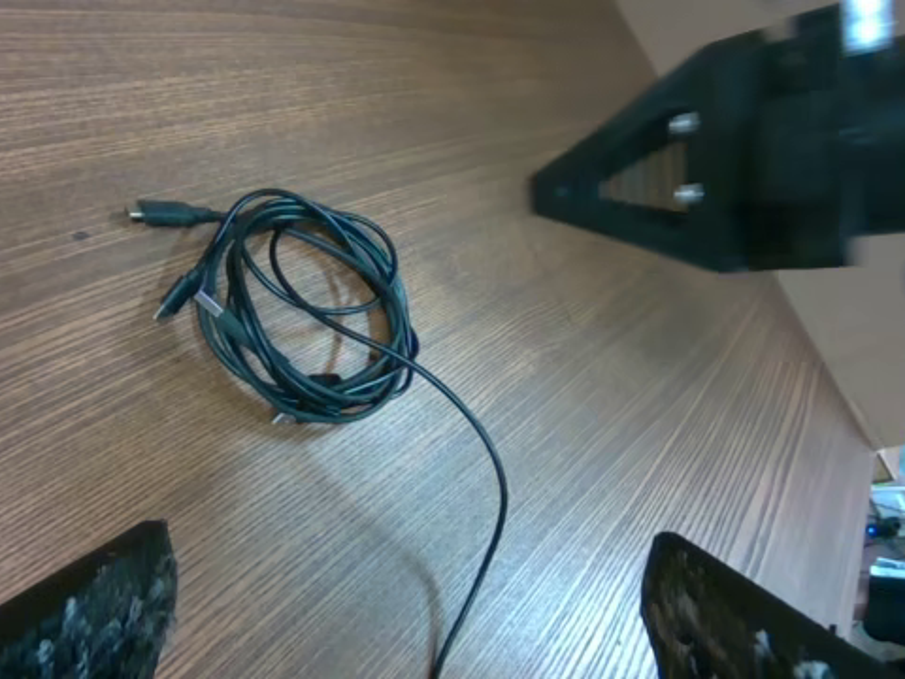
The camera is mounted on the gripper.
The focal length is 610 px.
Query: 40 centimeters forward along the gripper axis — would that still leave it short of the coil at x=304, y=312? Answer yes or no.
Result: No
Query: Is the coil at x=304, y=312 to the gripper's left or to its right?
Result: Left
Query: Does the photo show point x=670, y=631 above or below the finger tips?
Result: Below
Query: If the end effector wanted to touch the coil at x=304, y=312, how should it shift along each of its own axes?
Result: Left by 5.9 centimeters / down by 5.5 centimeters / forward by 22.2 centimeters
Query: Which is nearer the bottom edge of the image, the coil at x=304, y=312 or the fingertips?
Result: The fingertips
